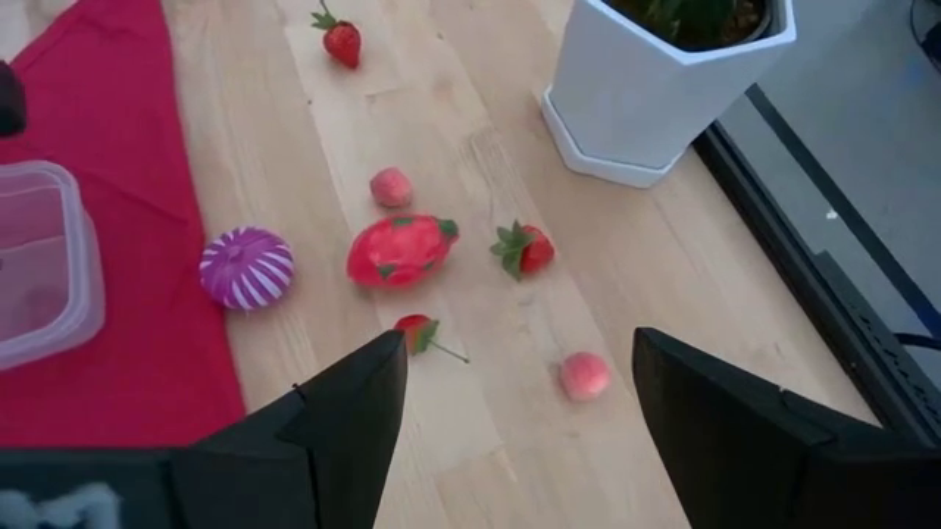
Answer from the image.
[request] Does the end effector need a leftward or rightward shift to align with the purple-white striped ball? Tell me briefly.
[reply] left
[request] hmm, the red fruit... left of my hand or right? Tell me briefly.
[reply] Should be left.
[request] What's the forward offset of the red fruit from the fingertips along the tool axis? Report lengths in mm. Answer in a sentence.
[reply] It's 192mm.
